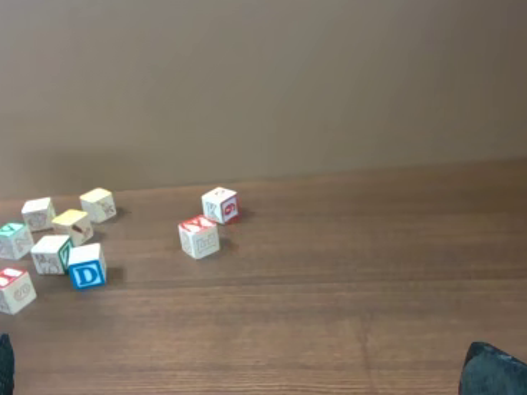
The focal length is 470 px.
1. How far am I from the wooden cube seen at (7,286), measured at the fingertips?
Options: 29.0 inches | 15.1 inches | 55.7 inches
15.1 inches
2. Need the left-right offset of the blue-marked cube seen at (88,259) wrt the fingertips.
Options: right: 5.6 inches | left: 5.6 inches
left: 5.6 inches
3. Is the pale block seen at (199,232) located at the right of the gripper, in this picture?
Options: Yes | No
No
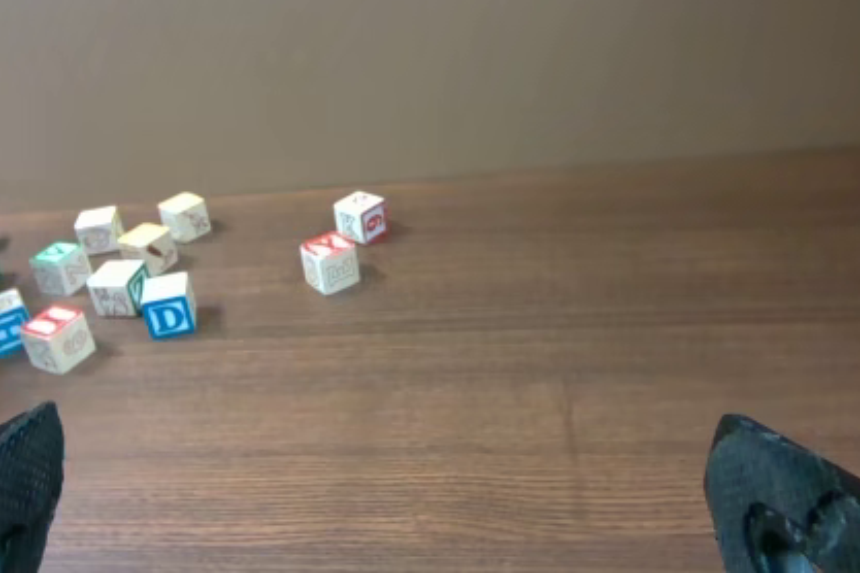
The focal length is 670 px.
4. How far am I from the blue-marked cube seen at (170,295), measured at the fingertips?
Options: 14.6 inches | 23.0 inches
14.6 inches
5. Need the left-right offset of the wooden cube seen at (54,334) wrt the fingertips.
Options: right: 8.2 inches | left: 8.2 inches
left: 8.2 inches
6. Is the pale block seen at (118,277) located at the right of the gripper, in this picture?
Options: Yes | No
No
